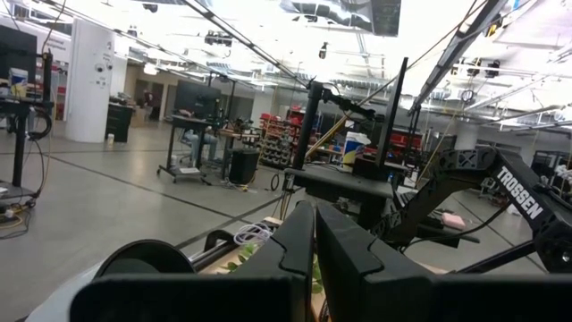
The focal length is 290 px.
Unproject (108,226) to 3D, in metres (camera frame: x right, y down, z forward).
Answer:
(-1.402, 0.487, 2.236)

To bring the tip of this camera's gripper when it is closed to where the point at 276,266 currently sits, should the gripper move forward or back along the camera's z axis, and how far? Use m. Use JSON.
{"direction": "back", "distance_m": 0.049}

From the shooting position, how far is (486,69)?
13.727 feet

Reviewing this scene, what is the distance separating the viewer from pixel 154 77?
519.7 centimetres

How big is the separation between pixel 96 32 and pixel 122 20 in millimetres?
755

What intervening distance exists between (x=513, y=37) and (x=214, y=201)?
4.168m

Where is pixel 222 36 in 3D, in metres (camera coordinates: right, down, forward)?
(-1.136, -2.185, 4.923)

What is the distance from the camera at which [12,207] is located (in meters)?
2.237

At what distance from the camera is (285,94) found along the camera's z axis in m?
5.113

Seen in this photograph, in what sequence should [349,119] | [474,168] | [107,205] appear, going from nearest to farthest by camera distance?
[474,168], [349,119], [107,205]

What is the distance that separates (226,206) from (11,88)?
6.529ft

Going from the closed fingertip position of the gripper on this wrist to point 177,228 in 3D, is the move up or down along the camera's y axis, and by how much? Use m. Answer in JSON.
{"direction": "down", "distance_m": 0.510}

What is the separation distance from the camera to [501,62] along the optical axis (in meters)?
4.115

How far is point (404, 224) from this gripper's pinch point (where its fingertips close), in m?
0.651

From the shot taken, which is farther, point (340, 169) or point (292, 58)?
point (292, 58)

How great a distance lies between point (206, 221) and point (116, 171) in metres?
1.788

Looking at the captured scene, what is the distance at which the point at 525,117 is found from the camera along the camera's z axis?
4534 millimetres

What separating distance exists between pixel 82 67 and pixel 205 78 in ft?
6.045

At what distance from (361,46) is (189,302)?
486.6cm

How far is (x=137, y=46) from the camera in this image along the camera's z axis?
496.6cm

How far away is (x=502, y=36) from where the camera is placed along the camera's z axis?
142.00 inches

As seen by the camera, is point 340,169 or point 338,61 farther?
point 338,61

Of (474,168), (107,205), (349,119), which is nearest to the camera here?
(474,168)

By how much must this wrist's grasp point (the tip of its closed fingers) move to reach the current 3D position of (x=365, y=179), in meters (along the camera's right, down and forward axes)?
(0.334, 0.049, 1.193)

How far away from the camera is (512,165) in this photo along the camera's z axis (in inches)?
16.56

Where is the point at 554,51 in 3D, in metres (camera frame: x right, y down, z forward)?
(3.331, -1.412, 3.592)
